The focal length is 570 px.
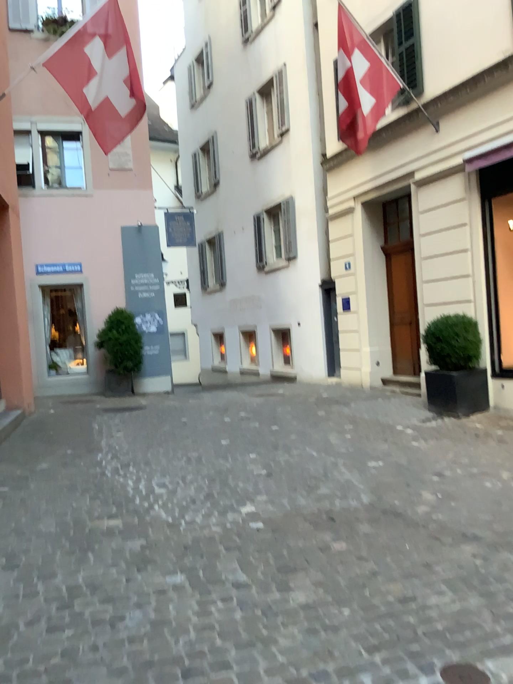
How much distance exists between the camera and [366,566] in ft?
10.4

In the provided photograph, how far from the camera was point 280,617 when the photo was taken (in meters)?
2.60

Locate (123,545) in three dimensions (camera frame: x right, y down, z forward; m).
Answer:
(-0.80, 1.28, 3.46)

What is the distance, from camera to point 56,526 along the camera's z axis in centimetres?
379

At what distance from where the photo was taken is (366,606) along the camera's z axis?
8.93ft

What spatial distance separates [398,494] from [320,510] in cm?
75

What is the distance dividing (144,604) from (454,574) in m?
1.64

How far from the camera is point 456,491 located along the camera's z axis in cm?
455

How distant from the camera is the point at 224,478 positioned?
4.99m

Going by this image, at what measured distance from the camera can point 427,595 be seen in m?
2.84

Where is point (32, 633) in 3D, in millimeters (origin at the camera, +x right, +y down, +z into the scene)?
(-959, 1283, 2447)

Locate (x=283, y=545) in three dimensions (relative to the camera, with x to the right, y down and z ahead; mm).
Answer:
(171, 1288, 3486)

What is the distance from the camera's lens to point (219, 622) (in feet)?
8.33

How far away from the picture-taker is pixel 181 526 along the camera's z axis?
3.80 metres
